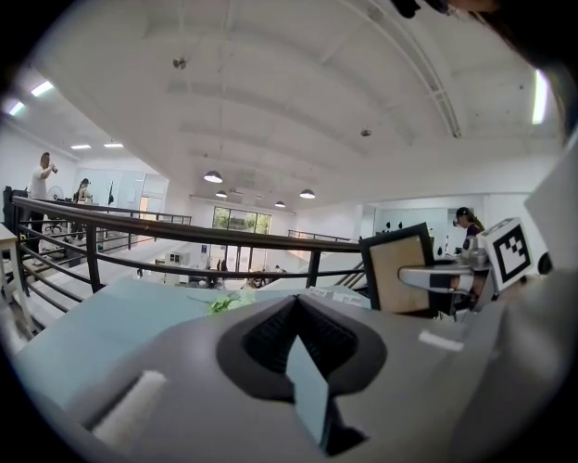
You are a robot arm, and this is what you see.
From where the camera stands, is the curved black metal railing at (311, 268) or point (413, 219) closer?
The curved black metal railing at (311, 268).
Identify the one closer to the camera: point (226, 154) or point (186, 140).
Point (186, 140).
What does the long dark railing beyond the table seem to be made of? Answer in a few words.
Painted metal
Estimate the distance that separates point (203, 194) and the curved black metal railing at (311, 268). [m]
6.69 meters.
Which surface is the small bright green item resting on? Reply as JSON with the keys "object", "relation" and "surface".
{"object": "small bright green item", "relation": "on", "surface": "pale blue-green tabletop"}
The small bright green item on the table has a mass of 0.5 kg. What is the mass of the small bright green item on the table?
The small bright green item has a mass of 0.5 kg.
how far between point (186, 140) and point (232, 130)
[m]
1.64 meters.
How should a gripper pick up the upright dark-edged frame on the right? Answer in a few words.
Grip its edge gently, keeping it upright
